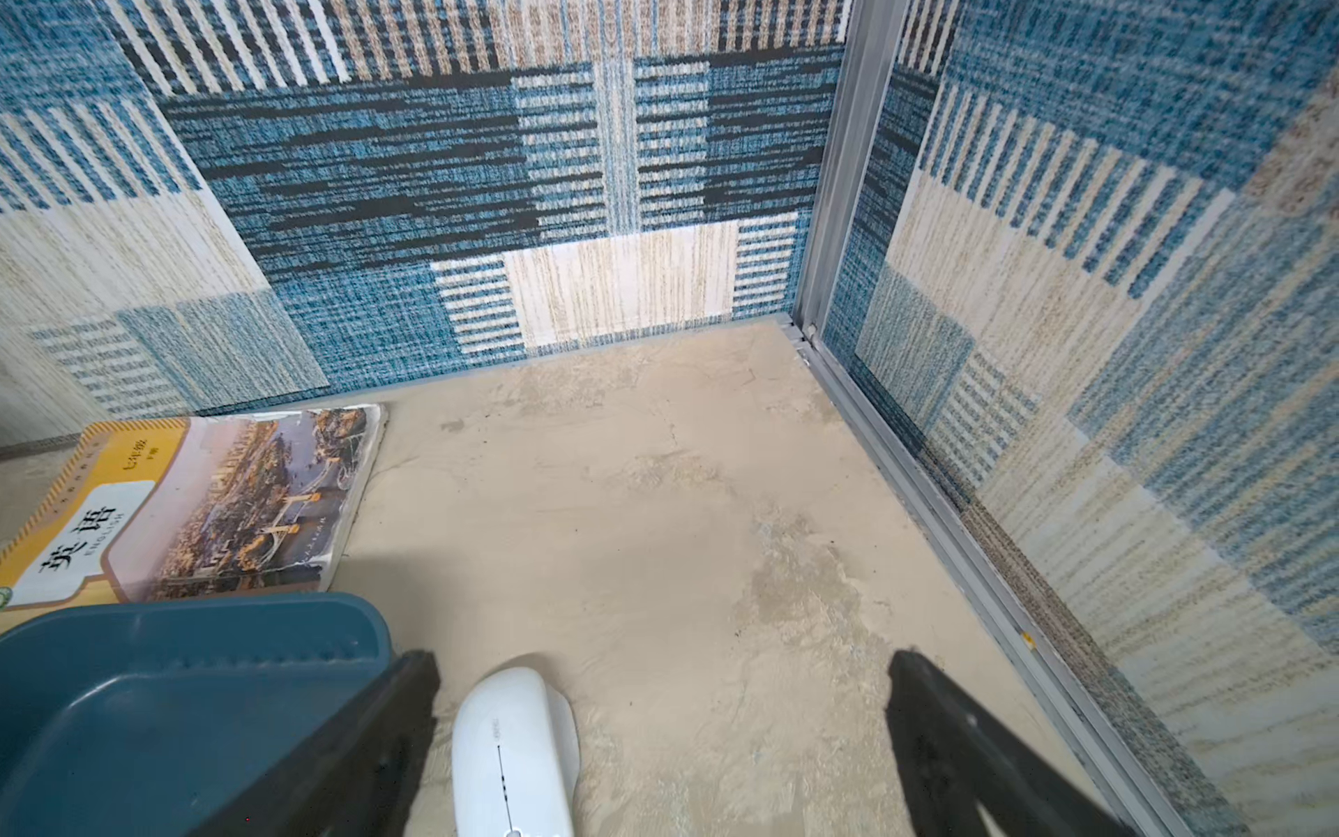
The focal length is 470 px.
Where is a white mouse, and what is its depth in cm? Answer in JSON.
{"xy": [513, 734], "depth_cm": 27.0}
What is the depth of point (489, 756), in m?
0.264
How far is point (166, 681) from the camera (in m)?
0.313
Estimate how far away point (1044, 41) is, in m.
0.296
